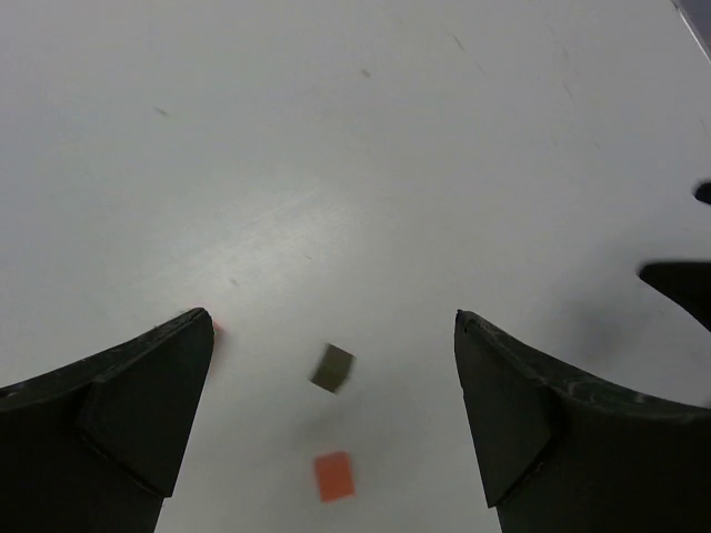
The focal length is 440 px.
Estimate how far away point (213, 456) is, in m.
0.386
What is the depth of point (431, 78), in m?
0.458
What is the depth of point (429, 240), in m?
0.438
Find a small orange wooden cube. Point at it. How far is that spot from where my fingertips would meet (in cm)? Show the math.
Where the fingertips would meet: at (331, 319), depth ≈ 14.9 cm
Small orange wooden cube: at (331, 466), depth ≈ 37.2 cm
Ahead = object depth − fingertip depth = 37.2 − 14.9 = 22.3 cm
Right of the fingertips ≈ -0.8 cm
Down from the fingertips ≈ 15.1 cm
Distance = √(ahead² + right² + down²) = √(22.3² + (-0.8)² + 15.1²) = 26.9 cm
